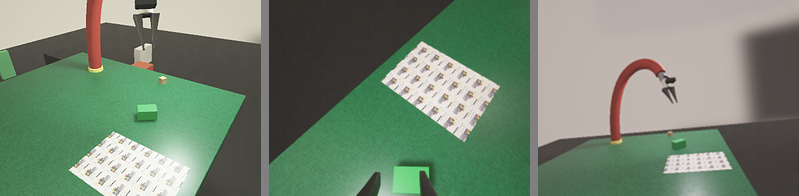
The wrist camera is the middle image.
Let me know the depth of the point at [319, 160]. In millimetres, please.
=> 406 millimetres
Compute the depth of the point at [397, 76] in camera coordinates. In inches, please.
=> 19.3 inches
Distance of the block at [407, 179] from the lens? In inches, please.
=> 12.9 inches
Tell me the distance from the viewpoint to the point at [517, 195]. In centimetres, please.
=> 32.2 centimetres
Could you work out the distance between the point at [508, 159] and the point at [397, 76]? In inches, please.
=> 14.7 inches
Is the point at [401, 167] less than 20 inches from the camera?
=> yes
